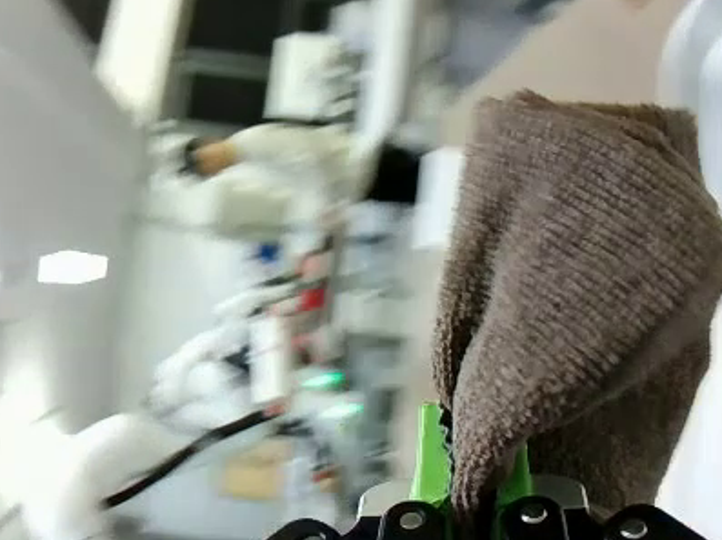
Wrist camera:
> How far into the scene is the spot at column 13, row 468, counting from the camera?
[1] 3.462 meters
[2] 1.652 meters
[1]
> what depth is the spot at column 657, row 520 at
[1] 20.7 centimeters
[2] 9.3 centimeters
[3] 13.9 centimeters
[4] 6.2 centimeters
[2]
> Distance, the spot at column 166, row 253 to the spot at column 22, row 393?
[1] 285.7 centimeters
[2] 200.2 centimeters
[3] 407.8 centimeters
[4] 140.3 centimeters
[2]
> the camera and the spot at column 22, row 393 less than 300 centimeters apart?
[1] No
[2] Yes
[1]
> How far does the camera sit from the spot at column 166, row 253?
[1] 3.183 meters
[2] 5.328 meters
[2]
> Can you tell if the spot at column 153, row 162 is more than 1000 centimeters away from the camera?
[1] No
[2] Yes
[1]
